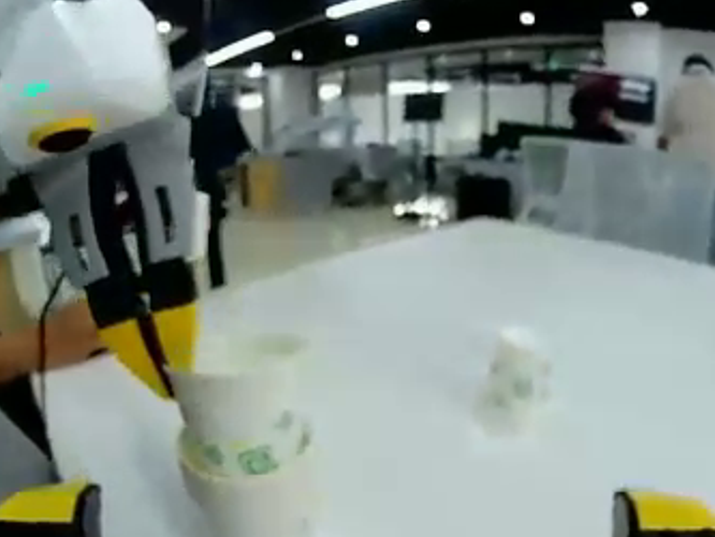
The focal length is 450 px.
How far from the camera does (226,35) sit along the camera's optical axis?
5.19 m

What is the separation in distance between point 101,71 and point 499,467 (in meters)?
0.36

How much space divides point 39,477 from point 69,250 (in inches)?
9.86

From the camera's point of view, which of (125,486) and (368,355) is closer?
(125,486)

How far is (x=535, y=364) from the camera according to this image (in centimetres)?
35.2

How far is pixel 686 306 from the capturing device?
2.099 feet

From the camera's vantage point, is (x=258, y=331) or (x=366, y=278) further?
(x=366, y=278)

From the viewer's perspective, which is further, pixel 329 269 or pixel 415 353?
pixel 329 269

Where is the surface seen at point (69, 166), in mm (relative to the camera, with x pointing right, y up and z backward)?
(-133, 49, -178)

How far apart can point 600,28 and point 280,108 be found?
13.652 feet

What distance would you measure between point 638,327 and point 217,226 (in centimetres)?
76.5

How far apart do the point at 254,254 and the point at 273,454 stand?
3.91m

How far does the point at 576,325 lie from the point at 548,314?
49mm

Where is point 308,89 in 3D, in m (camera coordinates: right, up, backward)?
(-0.636, 2.355, -5.644)

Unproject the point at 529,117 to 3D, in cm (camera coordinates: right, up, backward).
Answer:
(213.7, 190.8, -521.1)

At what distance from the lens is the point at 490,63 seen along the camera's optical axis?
5259 mm

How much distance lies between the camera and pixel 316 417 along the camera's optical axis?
0.41 metres

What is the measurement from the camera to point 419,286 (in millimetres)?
754

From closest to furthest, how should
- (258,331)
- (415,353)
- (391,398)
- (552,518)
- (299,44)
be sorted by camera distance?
1. (552,518)
2. (391,398)
3. (415,353)
4. (258,331)
5. (299,44)

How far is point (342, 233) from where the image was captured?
4650 mm

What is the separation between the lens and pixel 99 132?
14.4 cm

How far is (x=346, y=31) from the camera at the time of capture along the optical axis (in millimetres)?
5373

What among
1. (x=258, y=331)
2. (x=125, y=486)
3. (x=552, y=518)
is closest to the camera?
(x=552, y=518)
